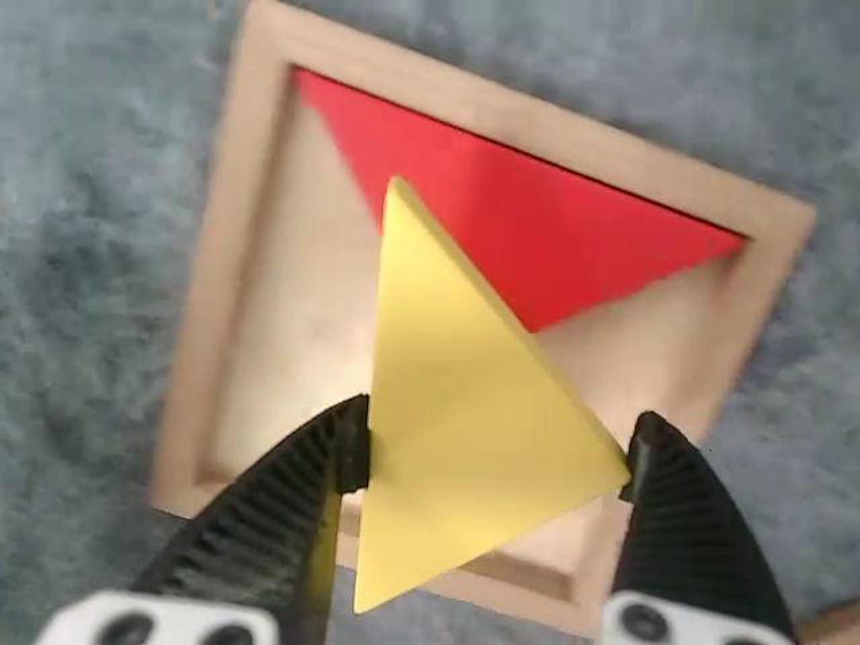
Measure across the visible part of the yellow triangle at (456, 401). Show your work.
Physical span ≈ 3.9 cm
Edges: (371, 395), (590, 411)
Apparent span = √((590 - 371)² + (411 - 395)²) = 220 px
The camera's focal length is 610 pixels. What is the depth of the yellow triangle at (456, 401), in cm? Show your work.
Distance = focal length · physical span / apparent span = 610 · 3.9 / 220 = 10.8 cm
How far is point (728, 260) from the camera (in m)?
0.137
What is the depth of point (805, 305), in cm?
14.4
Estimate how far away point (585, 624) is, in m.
0.166
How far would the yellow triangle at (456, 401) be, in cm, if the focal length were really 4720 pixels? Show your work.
Distance = focal length · physical span / apparent span = 4720 · 3.9 / 220 = 83.7 cm
